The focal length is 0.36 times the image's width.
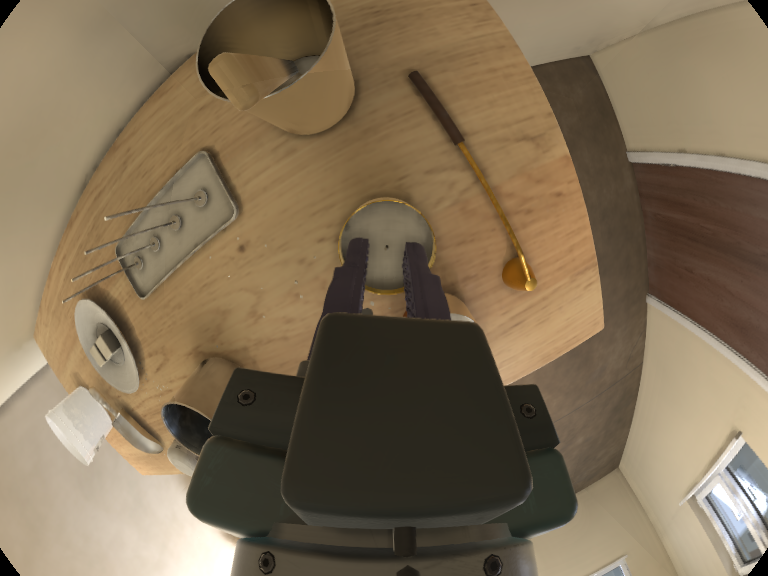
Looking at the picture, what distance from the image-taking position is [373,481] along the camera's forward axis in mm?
26

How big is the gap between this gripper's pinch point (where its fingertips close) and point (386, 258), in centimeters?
2.1

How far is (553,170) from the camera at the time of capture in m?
0.194

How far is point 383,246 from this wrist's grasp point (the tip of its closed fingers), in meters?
0.019

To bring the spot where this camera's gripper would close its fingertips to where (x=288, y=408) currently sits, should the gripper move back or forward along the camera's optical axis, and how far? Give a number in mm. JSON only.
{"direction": "back", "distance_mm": 112}

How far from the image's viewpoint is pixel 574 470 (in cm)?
179.3

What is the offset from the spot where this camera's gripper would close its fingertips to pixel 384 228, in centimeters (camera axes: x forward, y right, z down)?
(1.3, -0.1, -1.8)

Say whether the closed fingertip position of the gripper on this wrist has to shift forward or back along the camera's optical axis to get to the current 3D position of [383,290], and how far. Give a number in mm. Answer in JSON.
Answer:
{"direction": "forward", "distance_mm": 27}

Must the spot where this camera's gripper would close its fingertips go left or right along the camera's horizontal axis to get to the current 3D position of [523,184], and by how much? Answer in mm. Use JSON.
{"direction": "right", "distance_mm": 113}

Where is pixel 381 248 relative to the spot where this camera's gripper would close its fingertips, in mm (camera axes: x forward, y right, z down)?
(18, -3, -5)

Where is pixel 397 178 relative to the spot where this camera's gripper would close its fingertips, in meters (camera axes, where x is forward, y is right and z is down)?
(0.032, 0.009, -0.061)

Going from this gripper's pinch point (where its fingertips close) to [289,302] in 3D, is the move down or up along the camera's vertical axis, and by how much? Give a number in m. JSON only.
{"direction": "down", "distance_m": 0.034}

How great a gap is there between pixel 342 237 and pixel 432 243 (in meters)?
0.060

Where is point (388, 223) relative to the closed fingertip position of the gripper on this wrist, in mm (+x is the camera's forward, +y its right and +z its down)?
(12, 2, -21)

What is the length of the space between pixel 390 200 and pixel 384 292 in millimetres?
62

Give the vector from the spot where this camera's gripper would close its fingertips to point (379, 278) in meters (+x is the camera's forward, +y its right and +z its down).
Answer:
(0.026, -0.004, 0.015)

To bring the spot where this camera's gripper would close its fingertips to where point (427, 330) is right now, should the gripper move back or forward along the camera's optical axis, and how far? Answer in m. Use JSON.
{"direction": "back", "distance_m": 0.119}

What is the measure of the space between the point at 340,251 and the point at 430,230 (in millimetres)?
61

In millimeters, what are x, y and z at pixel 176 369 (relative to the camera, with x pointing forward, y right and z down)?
(266, -253, 99)

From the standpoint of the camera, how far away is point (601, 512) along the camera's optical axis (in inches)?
64.90
